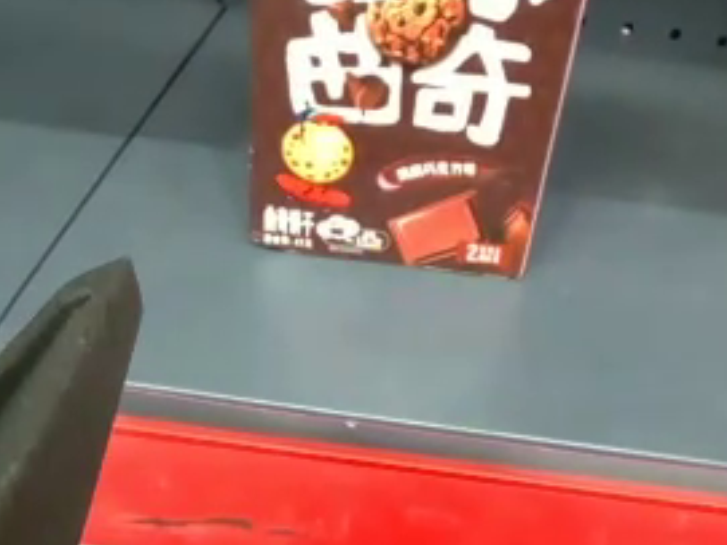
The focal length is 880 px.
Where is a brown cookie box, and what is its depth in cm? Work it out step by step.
Position in the image: (419, 49)
Edges: (254, 54), (571, 56)
Apparent size = sqrt((571 - 254)^2 + (56 - 54)^2) = 317 px
True size: about 8.1 cm
Depth = focal length * true size / apparent size = 880 * 8.1 / 317 = 22.5 cm
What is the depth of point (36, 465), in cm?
8.6
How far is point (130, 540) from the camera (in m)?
0.213
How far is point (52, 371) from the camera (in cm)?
9.6
